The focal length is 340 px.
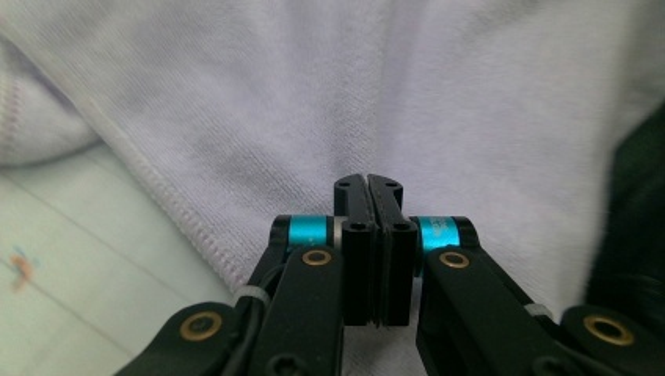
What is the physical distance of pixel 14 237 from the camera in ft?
0.353

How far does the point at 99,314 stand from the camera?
0.100m

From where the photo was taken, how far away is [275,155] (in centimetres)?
10.7

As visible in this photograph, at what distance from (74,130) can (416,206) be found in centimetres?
12.6

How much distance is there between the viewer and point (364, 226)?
3.13 inches

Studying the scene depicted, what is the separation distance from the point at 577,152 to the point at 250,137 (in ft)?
0.416

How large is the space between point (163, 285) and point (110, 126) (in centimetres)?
5.4

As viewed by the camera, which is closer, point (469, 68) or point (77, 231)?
point (77, 231)

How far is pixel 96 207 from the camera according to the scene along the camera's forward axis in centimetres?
11.4

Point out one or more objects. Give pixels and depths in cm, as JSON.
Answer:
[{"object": "hem", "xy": [168, 201], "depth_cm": 9.9}]

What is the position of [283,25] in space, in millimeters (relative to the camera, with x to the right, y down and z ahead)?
(-21, -67, 140)

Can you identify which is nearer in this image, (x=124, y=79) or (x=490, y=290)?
(x=490, y=290)

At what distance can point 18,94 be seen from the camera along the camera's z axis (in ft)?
0.412

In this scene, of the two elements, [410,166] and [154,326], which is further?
[410,166]

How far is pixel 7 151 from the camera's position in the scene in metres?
0.119

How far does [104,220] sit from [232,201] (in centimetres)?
5.0

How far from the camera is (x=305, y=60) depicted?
0.134m

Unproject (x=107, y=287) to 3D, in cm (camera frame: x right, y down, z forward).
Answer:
(-6.9, 3.1, 10.4)
